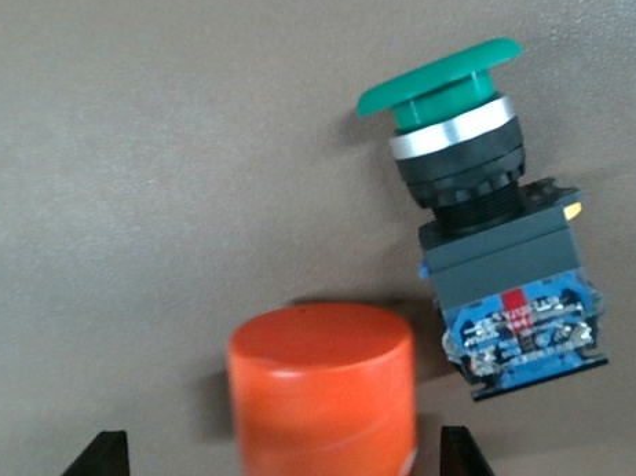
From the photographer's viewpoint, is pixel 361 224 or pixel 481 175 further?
pixel 361 224

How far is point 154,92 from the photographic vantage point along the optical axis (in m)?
0.151

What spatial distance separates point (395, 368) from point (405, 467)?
0.085 ft

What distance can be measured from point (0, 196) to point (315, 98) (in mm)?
102

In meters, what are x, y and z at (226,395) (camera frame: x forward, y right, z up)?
(0.165, -0.028, -0.049)

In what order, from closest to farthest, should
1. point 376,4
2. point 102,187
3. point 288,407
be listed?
point 288,407 → point 376,4 → point 102,187

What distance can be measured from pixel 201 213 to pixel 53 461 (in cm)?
10.2

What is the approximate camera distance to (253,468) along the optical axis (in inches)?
5.02

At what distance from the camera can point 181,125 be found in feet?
0.497

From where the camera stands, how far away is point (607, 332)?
14.5 centimetres

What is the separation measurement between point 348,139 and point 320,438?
0.252ft

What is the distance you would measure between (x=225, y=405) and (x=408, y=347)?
0.229 feet

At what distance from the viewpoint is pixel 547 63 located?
135mm

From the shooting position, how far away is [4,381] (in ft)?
0.577

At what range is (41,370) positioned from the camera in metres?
0.173

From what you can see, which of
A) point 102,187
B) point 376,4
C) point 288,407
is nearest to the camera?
point 288,407

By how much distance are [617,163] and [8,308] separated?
0.185 m

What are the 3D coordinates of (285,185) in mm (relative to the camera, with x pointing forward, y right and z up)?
(150, -9, 15)

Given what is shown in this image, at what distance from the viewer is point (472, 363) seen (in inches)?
4.86

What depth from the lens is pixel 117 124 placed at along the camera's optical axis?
0.506 ft

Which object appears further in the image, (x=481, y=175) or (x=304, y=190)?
(x=304, y=190)

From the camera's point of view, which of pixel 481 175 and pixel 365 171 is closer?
pixel 481 175

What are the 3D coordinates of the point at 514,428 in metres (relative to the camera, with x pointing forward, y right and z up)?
(0.153, 0.057, -0.055)
